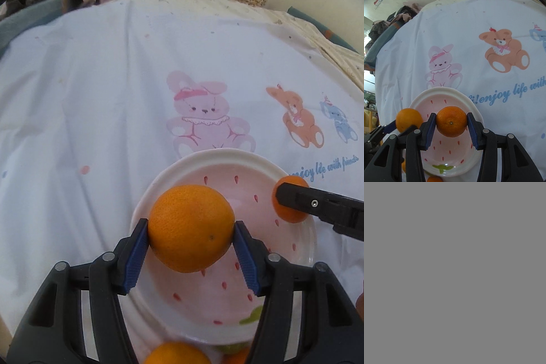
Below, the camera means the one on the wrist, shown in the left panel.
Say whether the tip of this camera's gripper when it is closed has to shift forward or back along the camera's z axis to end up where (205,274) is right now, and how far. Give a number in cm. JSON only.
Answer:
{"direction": "forward", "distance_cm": 2.1}

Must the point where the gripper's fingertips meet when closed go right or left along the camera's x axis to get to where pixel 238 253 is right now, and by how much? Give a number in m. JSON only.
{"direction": "right", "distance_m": 0.028}

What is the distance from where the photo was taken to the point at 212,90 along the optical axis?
0.231 meters

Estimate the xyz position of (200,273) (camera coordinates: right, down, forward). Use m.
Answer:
(0.018, 0.090, 0.151)

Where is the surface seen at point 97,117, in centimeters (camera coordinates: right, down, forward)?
(-10.5, -7.9, 18.4)

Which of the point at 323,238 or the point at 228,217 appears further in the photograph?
the point at 323,238

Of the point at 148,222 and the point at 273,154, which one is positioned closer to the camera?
the point at 148,222

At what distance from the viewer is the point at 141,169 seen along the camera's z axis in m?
0.175

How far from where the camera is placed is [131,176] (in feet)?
0.557

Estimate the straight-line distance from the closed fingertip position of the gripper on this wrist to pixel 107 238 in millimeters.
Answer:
79

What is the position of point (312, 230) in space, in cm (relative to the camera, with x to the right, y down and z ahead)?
(15.0, 5.6, 15.1)

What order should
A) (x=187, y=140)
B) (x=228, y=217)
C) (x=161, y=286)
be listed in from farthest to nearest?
(x=187, y=140)
(x=161, y=286)
(x=228, y=217)

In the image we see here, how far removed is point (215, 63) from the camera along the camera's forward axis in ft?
0.836

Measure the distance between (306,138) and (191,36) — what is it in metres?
0.318

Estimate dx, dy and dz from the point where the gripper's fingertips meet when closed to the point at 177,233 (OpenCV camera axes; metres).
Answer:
(-0.009, -0.003, -0.034)

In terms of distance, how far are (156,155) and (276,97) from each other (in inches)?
9.04

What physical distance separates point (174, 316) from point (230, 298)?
0.062 m

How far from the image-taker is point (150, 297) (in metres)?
0.119

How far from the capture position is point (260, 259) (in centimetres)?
7.2

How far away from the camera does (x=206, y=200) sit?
4.25 inches

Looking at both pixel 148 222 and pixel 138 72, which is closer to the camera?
pixel 148 222

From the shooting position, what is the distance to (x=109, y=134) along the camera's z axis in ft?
0.591

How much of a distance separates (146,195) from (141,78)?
0.581ft

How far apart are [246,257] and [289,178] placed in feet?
0.302

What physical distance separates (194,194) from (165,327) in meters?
0.132

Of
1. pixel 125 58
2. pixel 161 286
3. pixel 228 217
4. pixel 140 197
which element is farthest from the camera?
pixel 125 58

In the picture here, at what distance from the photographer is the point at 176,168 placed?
0.539 feet
